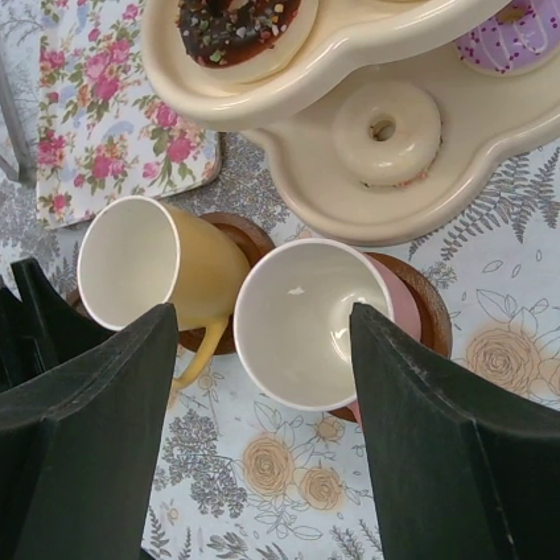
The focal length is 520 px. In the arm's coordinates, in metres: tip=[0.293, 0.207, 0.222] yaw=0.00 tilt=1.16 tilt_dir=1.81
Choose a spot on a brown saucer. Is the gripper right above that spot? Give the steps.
Brown saucer: pixel (435, 332)
Spot straight below the gripper: (425, 345)
Offset right in the image ≈ 0.009 m
Offset up in the image ≈ 0.008 m
Image right, in the arm's axes = (cos(yaw), sin(yaw)) = (cos(0.00), sin(0.00)) = (1.000, 0.000)
Image up, in the arm's axes = (-sin(yaw), cos(yaw)) = (0.000, 1.000)
Move = offset right * image right + offset up * image up = 0.009 * (1.000, 0.000) + 0.008 * (0.000, 1.000) = (0.009, 0.008) m
Goal = tip + move = (0.293, 0.207) + (0.009, 0.008) = (0.302, 0.215) m
Length of the move = sqrt(0.009^2 + 0.008^2) = 0.012 m
Lined up (within 0.02 m)? 0.012 < 0.02, so yes
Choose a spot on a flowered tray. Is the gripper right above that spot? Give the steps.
Flowered tray: pixel (112, 143)
Spot straight below the gripper: (425, 345)
Offset right in the image ≈ -0.273 m
Offset up in the image ≈ 0.192 m
Image right, in the arm's axes = (cos(yaw), sin(yaw)) = (cos(0.00), sin(0.00)) = (1.000, 0.000)
Image up, in the arm's axes = (-sin(yaw), cos(yaw)) = (0.000, 1.000)
Move = offset right * image right + offset up * image up = -0.273 * (1.000, 0.000) + 0.192 * (0.000, 1.000) = (-0.273, 0.192) m
Goal = tip + move = (0.293, 0.207) + (-0.273, 0.192) = (0.020, 0.399) m
Length of the move = sqrt((-0.273)^2 + 0.192^2) = 0.334 m
Lined up (within 0.02 m)? 0.334 >= 0.02, so no
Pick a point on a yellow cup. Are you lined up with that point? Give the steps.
Yellow cup: pixel (148, 252)
Spot straight below the gripper: (425, 345)
Offset right in the image ≈ -0.160 m
Offset up in the image ≈ 0.061 m
Image right, in the arm's axes = (cos(yaw), sin(yaw)) = (cos(0.00), sin(0.00)) = (1.000, 0.000)
Image up, in the arm's axes = (-sin(yaw), cos(yaw)) = (0.000, 1.000)
Move = offset right * image right + offset up * image up = -0.160 * (1.000, 0.000) + 0.061 * (0.000, 1.000) = (-0.160, 0.061) m
Goal = tip + move = (0.293, 0.207) + (-0.160, 0.061) = (0.133, 0.268) m
Length of the move = sqrt((-0.160)^2 + 0.061^2) = 0.171 m
Lined up (within 0.02 m)? 0.171 >= 0.02, so no
